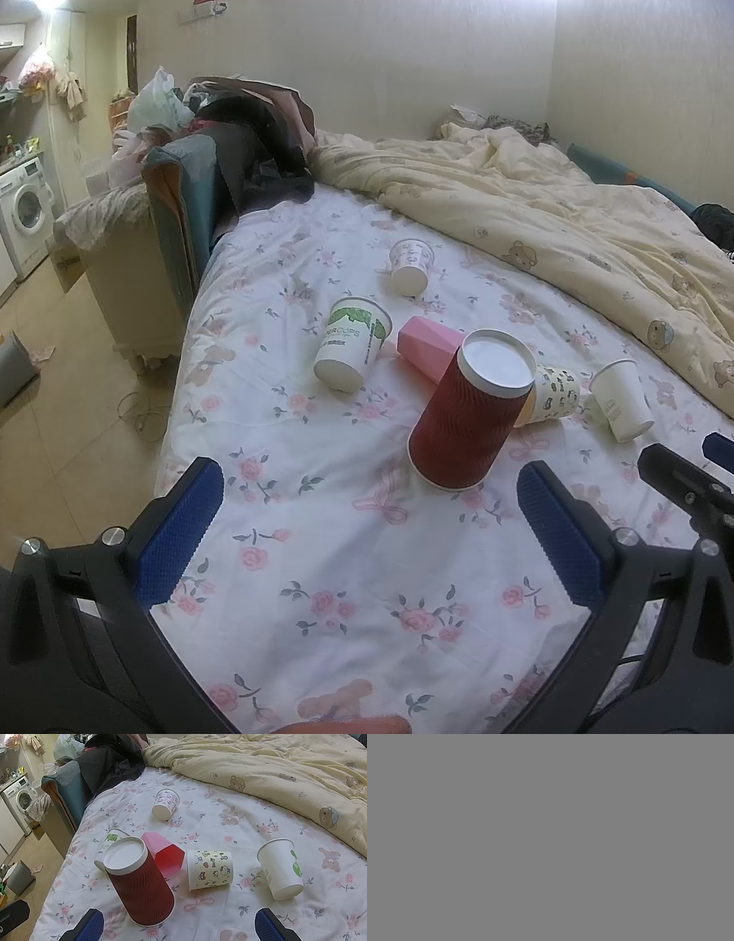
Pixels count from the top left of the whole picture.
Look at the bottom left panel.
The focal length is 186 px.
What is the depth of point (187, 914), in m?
0.283
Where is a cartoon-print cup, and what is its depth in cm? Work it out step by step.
Pixel: (209, 869)
Endpoints: (187, 870), (233, 866)
Size in the image = √((233 - 187)² + (870 - 866)²) = 46 px
Actual size ≈ 7.1 cm
Distance from the camera = focal length · actual size / size in the image = 186 · 7.1 / 46 = 28.7 cm
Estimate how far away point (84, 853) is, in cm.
43.8
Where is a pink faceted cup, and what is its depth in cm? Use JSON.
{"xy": [167, 854], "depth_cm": 32.8}
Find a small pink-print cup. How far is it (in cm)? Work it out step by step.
Pixel: (165, 803)
Endpoints: (155, 801), (176, 808)
Size in the image = √((176 - 155)² + (808 - 801)²) = 22 px
Actual size ≈ 5.8 cm
Distance from the camera = focal length · actual size / size in the image = 186 · 5.8 / 22 = 49.0 cm
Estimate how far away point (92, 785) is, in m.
0.650
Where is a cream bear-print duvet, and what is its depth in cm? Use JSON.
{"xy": [307, 762], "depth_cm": 49.9}
